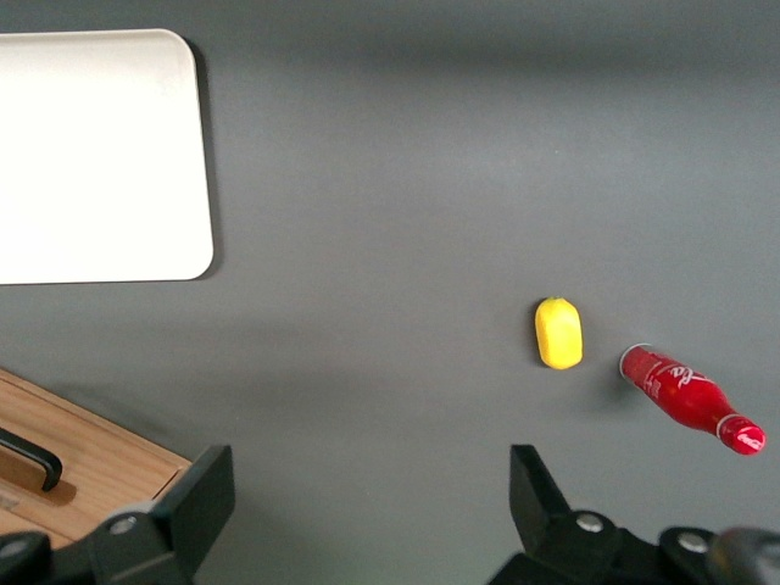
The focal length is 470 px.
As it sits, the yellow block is 51 millimeters tall.
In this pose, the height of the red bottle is 190 millimeters.
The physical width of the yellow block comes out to 44 millimeters.
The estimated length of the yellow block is 78 millimeters.
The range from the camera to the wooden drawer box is 527 millimeters.
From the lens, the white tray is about 517 millimeters away.
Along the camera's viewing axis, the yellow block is 500 millimeters out.
